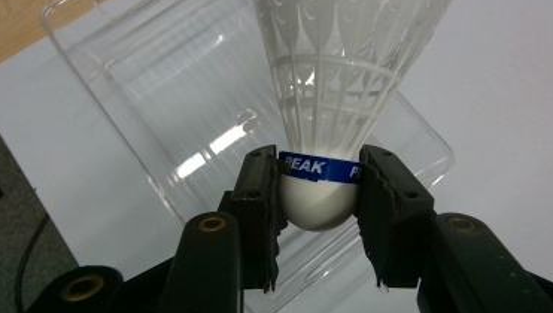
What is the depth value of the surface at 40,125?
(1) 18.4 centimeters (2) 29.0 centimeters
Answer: 2
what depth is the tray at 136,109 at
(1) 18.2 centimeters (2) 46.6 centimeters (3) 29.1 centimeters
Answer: 3
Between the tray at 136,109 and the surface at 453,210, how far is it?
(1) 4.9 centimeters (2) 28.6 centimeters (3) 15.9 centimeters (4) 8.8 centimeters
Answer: 2
